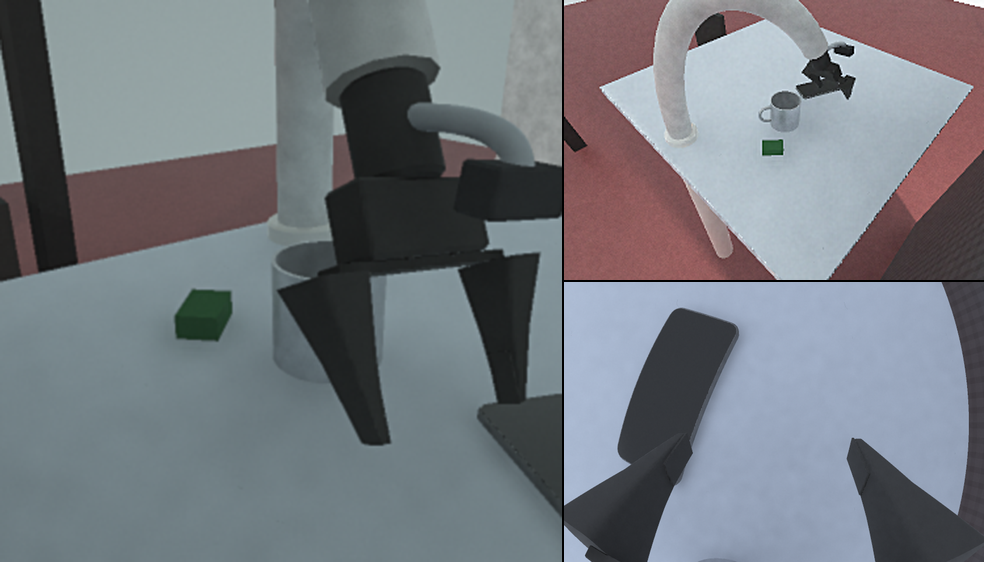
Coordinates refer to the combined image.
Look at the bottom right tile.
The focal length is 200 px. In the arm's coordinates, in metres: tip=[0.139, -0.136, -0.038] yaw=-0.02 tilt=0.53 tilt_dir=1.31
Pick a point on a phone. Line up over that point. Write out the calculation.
Phone: pixel (676, 381)
Going straight down, the gripper lands at: (764, 439)
Error right in the image ≈ -0.077 m
Error up in the image ≈ 0.045 m
Image right, in the arm's axes = (cos(yaw), sin(yaw)) = (cos(-0.02), sin(-0.02)) = (1.000, -0.020)
Image up, in the arm's axes = (-sin(yaw), cos(yaw)) = (0.020, 1.000)
Move = error right * image right + error up * image up = -0.077 * (1.000, -0.020) + 0.045 * (0.020, 1.000) = (-0.076, 0.047) m
Goal = tip + move = (0.139, -0.136) + (-0.076, 0.047) = (0.063, -0.089) m
Length of the move = sqrt((-0.076)^2 + 0.047^2) = 0.089 m
Lined up before the move (within 0.02 m)? 0.089 >= 0.02, so no
